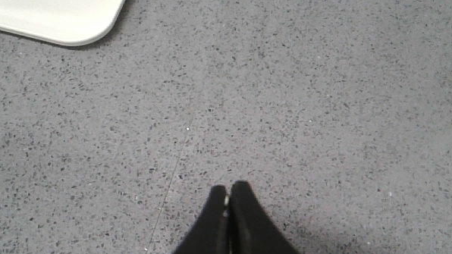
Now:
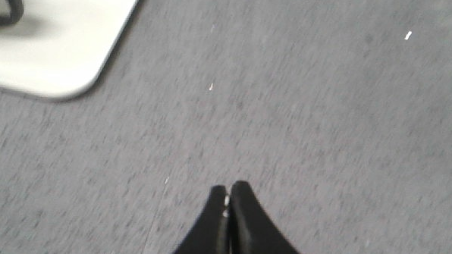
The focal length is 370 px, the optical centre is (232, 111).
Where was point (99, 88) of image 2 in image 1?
[116, 34]
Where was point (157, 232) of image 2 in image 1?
[180, 177]
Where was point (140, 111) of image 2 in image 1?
[160, 59]
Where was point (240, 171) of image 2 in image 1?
[262, 122]
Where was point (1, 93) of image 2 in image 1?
[18, 39]
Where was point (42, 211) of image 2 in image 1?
[67, 156]
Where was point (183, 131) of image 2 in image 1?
[203, 80]
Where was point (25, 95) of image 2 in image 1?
[44, 42]
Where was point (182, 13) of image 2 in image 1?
out of view
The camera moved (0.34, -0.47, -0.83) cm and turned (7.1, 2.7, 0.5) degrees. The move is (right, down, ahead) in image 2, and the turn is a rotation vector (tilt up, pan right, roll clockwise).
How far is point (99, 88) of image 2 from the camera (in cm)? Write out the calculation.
Match in image 1: (116, 34)
Lens distortion: small
With the camera's turn undone = (116, 34) rotated by (-7.1, -2.7, -0.5) degrees = (98, 81)
Disparity in y = 81 - 88 = -7 px, too small to triangulate
Depth ≈ 34.1 cm
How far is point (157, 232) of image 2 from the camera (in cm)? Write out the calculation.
Match in image 1: (180, 177)
Lens distortion: small
With the camera's turn undone = (180, 177) rotated by (-7.1, -2.7, -0.5) degrees = (161, 227)
Disparity in y = 227 - 232 = -5 px, too small to triangulate
Depth ≈ 26.9 cm
